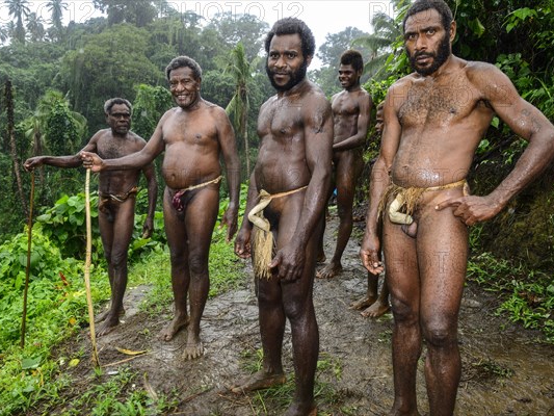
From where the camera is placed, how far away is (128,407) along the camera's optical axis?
9.37ft

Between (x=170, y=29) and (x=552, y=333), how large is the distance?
139ft

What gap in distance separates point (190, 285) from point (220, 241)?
4.02 m

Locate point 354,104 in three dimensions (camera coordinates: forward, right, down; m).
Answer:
(4.75, 0.85, -1.13)

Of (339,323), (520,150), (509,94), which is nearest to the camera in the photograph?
(509,94)

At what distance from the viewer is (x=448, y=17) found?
2.34m

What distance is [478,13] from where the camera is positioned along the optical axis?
5.74 metres

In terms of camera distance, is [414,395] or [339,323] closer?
[414,395]

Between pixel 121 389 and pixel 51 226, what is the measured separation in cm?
504

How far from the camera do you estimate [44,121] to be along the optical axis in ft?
85.9

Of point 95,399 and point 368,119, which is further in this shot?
point 368,119

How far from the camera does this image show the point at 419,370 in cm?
319

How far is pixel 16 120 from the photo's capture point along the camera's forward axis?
29223 mm

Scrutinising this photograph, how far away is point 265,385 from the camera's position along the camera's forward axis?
9.72 ft

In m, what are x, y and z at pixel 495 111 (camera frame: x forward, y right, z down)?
(2.21, 1.10, -0.48)

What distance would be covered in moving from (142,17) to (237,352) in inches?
2052

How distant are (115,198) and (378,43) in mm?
25179

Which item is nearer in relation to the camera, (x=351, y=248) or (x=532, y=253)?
(x=532, y=253)

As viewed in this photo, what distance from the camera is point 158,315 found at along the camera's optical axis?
4.56 meters

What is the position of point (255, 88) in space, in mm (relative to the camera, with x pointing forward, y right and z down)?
(33369, -1697, -9201)

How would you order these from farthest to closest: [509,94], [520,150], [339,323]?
[520,150]
[339,323]
[509,94]

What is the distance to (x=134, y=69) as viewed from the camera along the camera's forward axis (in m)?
31.9

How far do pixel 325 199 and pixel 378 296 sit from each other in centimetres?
216
